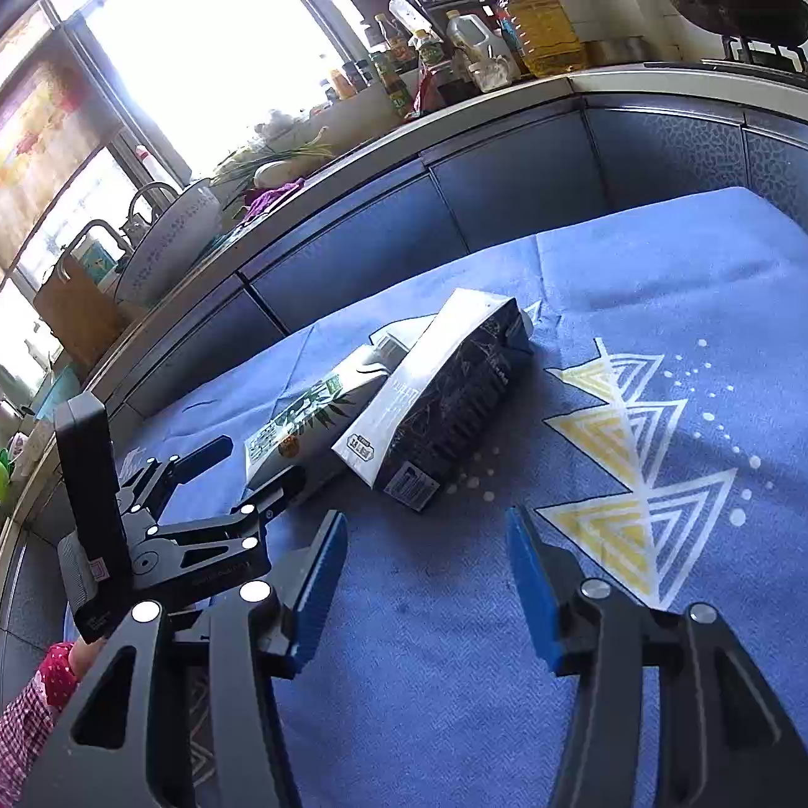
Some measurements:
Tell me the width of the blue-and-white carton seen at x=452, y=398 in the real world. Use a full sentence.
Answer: To fit around the blue-and-white carton seen at x=452, y=398, the fingers should spread 59 millimetres.
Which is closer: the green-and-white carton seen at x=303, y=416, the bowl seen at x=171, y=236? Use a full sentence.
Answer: The nearer to the camera, of the green-and-white carton seen at x=303, y=416 and the bowl seen at x=171, y=236, is the green-and-white carton.
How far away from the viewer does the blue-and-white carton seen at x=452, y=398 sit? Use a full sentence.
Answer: The depth of the blue-and-white carton seen at x=452, y=398 is 189 millimetres.
